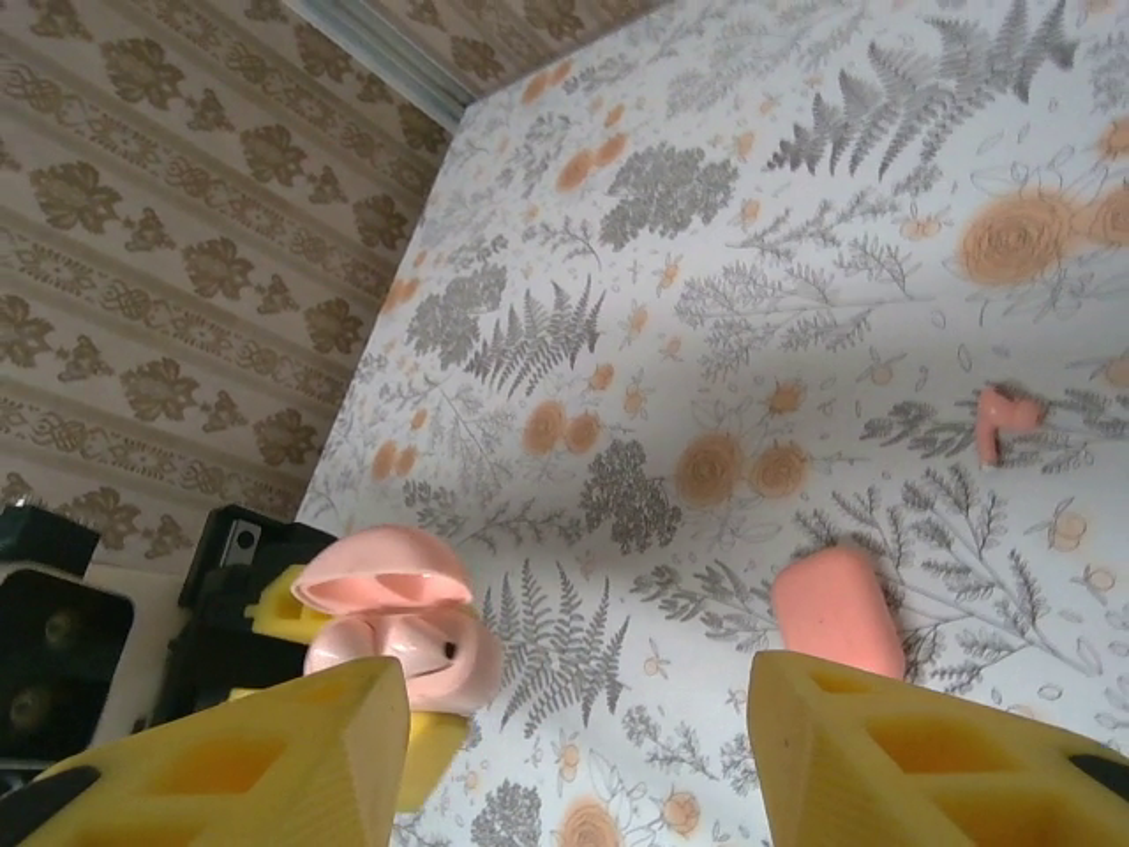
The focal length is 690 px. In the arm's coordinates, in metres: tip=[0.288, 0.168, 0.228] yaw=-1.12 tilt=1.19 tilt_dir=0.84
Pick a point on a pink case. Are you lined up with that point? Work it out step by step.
Pink case: at (829, 604)
Where the gripper would land if lowered vertically: (1030, 792)
Gap right in the image ≈ -0.042 m
Gap up in the image ≈ 0.068 m
Image right, in the arm's axes = (cos(yaw), sin(yaw)) = (cos(-1.12), sin(-1.12)) = (0.436, -0.900)
Image up, in the arm's axes = (-sin(yaw), cos(yaw)) = (0.900, 0.436)
Move = gap right × image right + gap up × image up = -0.042 × (0.436, -0.900) + 0.068 × (0.900, 0.436) = (0.043, 0.067) m
New position = tip + move = (0.288, 0.168) + (0.043, 0.067) = (0.331, 0.235) m
Distance to move = √(0.043² + 0.067²) = 0.080 m
Lined up (within 0.02 m)? 0.080 ≥ 0.02, so no
